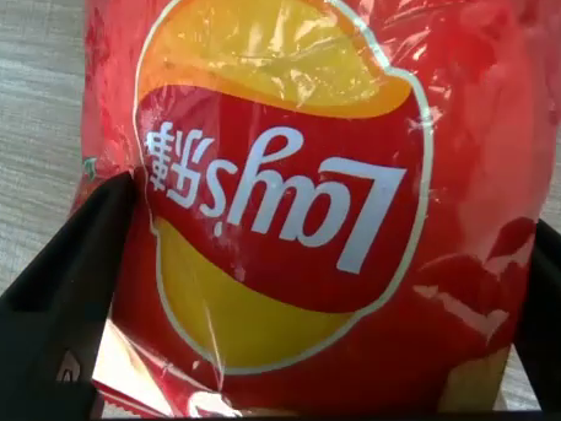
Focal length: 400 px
Prompt: Estimate the distance from the camera to pixel (4,151). Roughly is fine. Spell it out.
Response: eighteen centimetres

Prompt: Along the viewing direction, how far away is pixel (22,77)? Roughly is fine. Spell it out.
Response: seventeen centimetres

Prompt: Would you say pixel (11,226) sits under 8.2 centimetres away from the camera? Reply YES or NO.
Response: NO

Prompt: How far from the camera would you say pixel (39,293) is? Roughly is fine. Spell it out.
Response: eight centimetres

